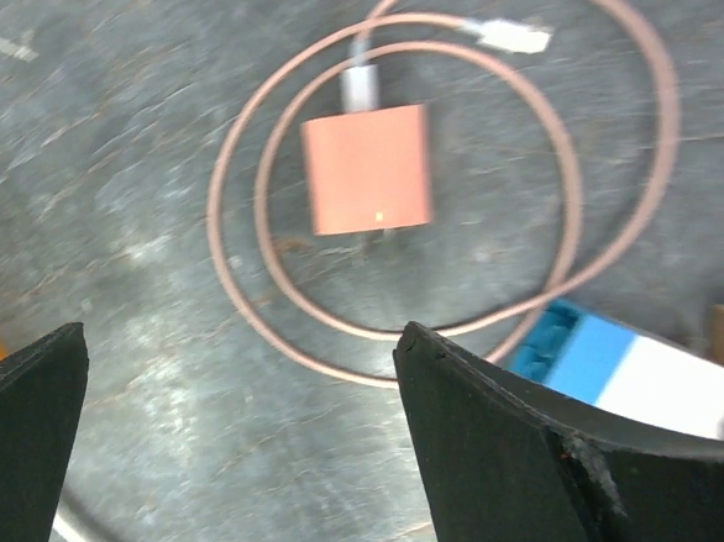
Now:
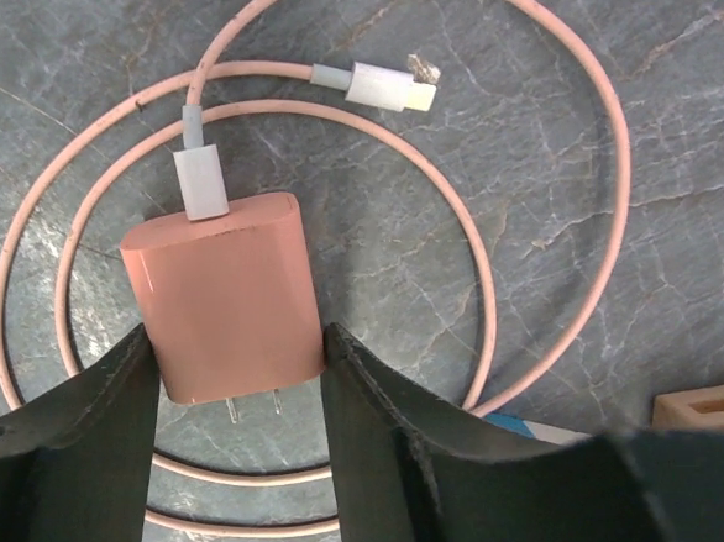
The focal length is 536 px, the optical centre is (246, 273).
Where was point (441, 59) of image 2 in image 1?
[551, 22]
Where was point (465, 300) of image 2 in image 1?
[554, 201]
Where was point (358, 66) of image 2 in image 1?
[492, 20]
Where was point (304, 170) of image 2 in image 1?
[444, 91]
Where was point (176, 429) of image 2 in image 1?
[322, 278]
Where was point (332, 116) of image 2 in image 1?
[469, 55]
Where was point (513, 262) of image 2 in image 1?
[595, 174]
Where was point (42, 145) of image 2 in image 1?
[278, 57]
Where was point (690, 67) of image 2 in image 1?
out of view
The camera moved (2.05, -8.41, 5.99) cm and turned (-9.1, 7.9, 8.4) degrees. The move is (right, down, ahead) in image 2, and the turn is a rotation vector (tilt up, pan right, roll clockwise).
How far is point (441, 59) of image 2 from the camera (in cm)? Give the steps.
Same point in image 1: (551, 22)
Lens distortion: small
Without the rotation = (551, 22) rotated by (9.1, -7.9, -8.4) degrees = (437, -110)
Disparity in y = -110 - 59 = -169 px
Pixels from centre = -110 - 273 = -383 px
Depth = (focal length · move down - pixels from centre · move ahead) / disparity = (536 · (-8.41) - (-383) · 5.99) / (-169) = (-4507.76 - (-2294.17)) / (-169) = -2213.59 / (-169) = 13.1 cm
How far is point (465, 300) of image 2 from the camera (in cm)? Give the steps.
Same point in image 1: (554, 201)
Lens distortion: small
Without the rotation = (554, 201) rotated by (9.1, -7.9, -8.4) degrees = (453, 81)
Disparity in y = 81 - 300 = -219 px
Pixels from centre = 81 - 273 = -192 px
Depth = (focal length · move down - pixels from centre · move ahead) / disparity = (536 · (-8.41) - (-192) · 5.99) / (-219) = (-4507.76 - (-1150.08)) / (-219) = -3357.68 / (-219) = 15.3 cm
